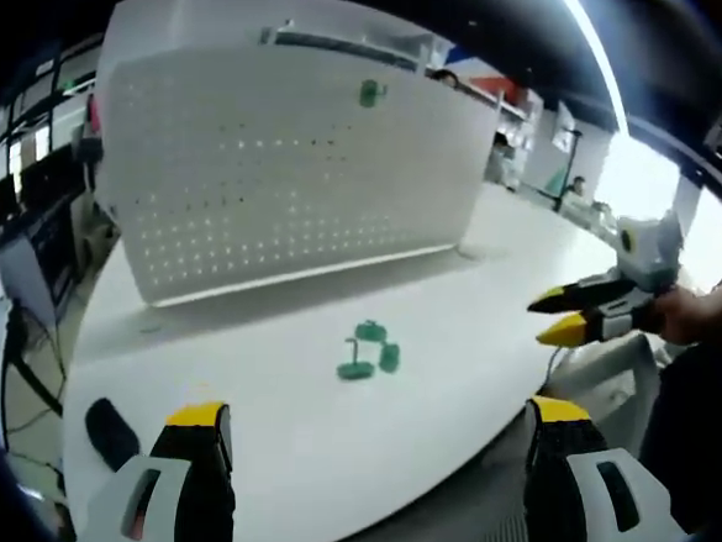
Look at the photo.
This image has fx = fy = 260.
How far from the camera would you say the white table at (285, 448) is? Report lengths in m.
0.213 m

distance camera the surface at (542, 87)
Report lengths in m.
2.904 m

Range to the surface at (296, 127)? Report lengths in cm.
31.4 cm

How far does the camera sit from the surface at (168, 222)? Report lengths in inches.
11.3 in

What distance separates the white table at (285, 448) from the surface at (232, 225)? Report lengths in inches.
11.7 in

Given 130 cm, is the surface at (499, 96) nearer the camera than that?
Nope

